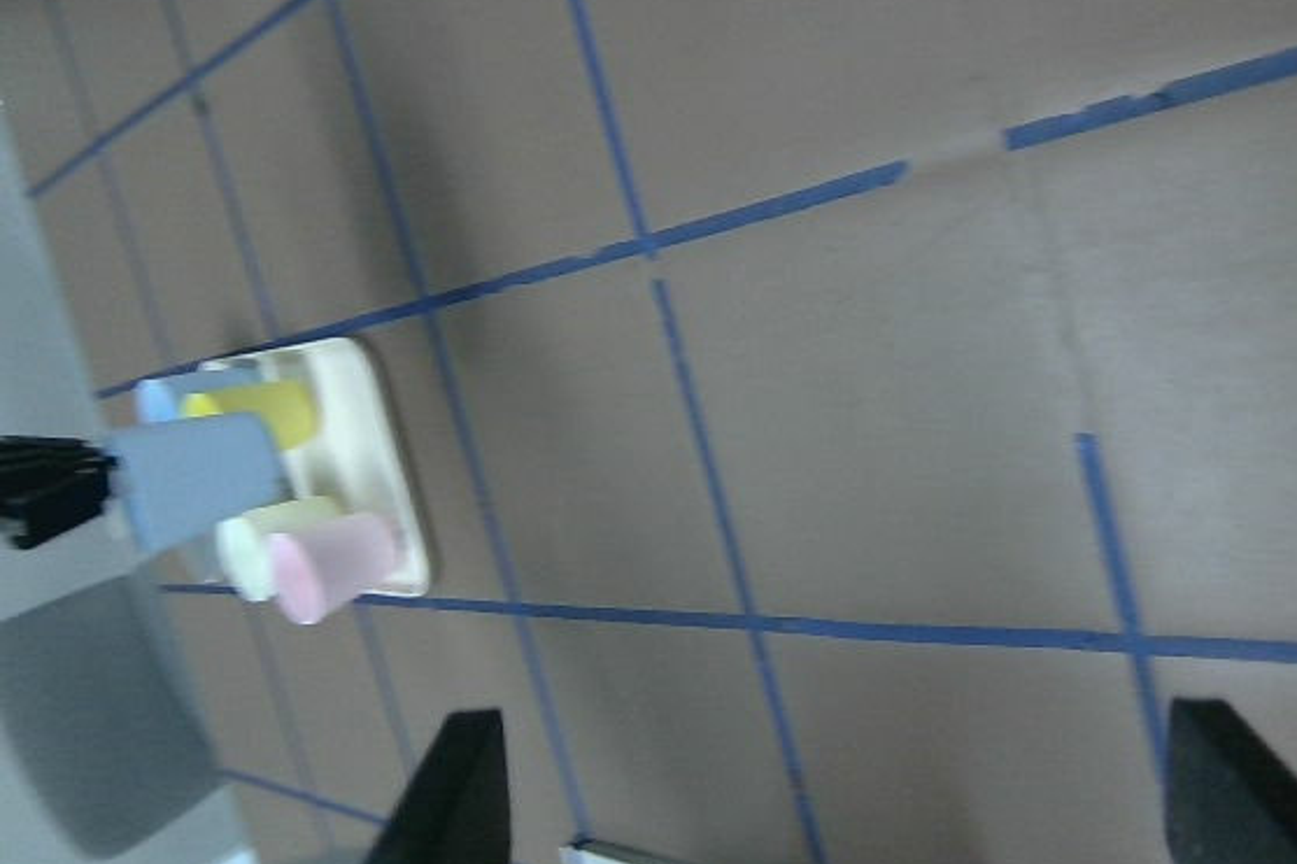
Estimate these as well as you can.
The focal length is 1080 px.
<question>For a two-finger grasp, how wide is the cup at x=329, y=560?</question>
<answer>66 mm</answer>
<question>How long is the cup at x=329, y=560 at its longest point?</question>
<answer>99 mm</answer>
